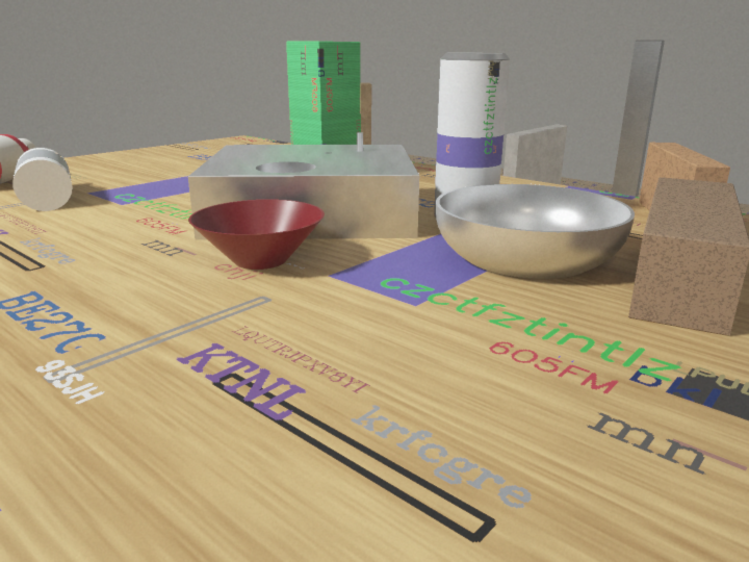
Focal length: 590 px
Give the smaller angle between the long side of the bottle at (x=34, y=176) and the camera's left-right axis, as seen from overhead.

About 63°.

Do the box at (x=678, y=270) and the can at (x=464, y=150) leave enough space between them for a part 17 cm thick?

No.

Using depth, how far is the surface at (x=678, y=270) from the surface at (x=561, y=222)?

About 16 cm.

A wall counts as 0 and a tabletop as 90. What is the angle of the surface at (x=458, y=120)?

About 0°.

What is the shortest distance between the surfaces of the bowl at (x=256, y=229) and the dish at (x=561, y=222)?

About 8 cm.

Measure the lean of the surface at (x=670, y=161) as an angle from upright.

About 0°.

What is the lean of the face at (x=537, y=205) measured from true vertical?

About 18°.

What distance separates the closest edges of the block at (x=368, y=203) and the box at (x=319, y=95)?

About 4 cm.

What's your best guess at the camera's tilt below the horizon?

About 22°.

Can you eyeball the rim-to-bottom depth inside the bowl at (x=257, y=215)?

About 3 cm.

